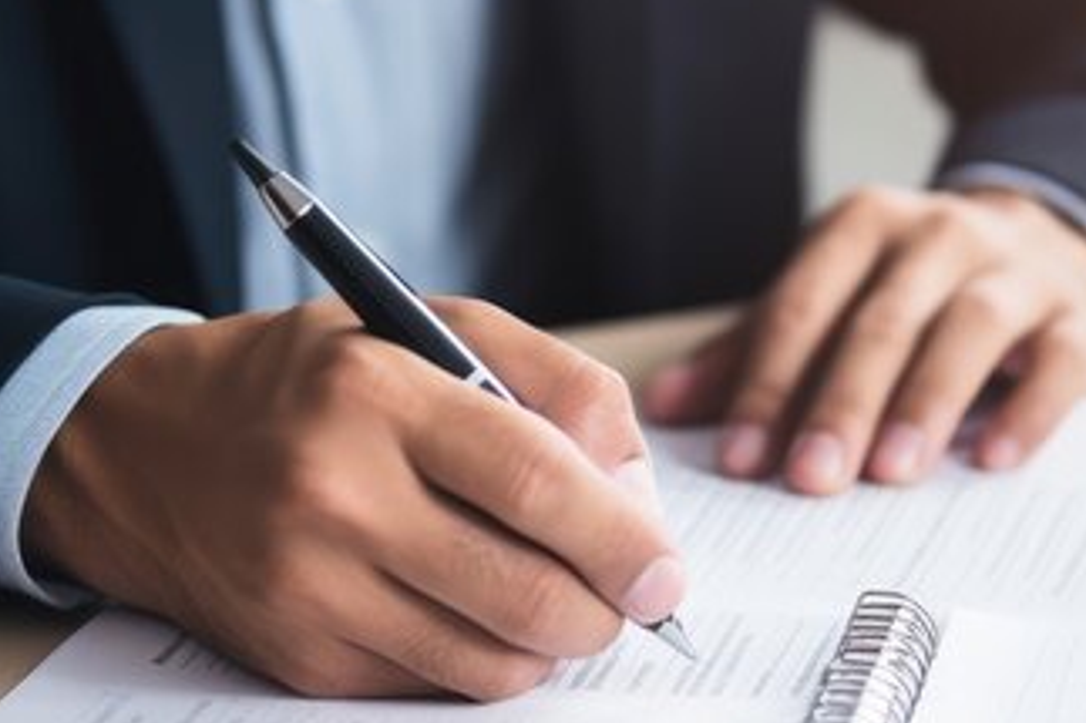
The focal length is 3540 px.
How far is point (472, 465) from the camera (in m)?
0.713
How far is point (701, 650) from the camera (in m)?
0.749
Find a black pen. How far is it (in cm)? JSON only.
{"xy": [381, 297], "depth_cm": 74.4}
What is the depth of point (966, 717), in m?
0.706
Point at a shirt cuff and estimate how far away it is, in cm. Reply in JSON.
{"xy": [21, 448], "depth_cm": 76.5}
